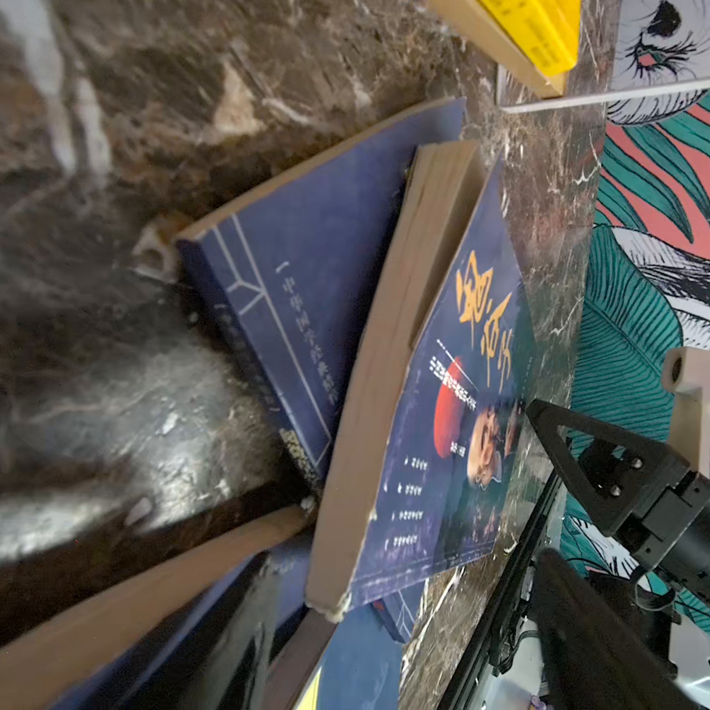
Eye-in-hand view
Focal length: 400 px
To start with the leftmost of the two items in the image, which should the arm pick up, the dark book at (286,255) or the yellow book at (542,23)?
the dark book

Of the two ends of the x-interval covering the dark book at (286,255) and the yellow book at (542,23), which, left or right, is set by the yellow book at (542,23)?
right

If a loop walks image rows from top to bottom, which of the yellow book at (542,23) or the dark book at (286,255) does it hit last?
the dark book

